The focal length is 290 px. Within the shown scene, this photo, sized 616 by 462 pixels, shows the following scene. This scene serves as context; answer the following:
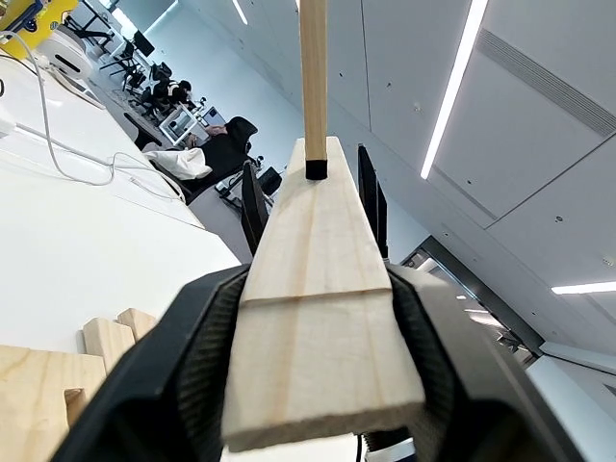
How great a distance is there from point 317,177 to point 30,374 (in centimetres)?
22.6

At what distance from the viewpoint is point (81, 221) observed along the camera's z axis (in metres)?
0.397

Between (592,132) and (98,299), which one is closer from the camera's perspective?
(98,299)

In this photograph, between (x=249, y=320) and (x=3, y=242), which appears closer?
(x=249, y=320)

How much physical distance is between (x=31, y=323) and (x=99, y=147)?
564 mm

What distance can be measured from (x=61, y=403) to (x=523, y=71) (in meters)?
2.792

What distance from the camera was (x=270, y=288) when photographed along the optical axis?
7.6 cm

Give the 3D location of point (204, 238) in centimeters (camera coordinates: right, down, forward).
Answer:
(-27.8, -3.6, 73.7)

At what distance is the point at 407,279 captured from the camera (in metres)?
0.071

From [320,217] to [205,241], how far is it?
68.7 centimetres

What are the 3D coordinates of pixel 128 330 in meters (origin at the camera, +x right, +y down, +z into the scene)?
(-0.184, 0.077, 0.289)

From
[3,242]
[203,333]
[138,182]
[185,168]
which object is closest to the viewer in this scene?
[203,333]

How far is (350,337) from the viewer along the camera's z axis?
6.4cm

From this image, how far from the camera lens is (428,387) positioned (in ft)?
0.189

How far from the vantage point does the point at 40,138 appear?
0.481 meters

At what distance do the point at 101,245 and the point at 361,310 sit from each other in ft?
1.438

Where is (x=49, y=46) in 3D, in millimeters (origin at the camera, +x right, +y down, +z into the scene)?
(-705, -549, 759)

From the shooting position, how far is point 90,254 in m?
0.364

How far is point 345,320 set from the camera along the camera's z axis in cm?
6.8

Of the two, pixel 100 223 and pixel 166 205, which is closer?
pixel 100 223

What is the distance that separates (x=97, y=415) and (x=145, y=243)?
509 mm

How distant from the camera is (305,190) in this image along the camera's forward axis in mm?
116

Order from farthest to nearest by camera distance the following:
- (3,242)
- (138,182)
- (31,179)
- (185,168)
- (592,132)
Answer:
(592,132) > (185,168) > (138,182) > (31,179) > (3,242)
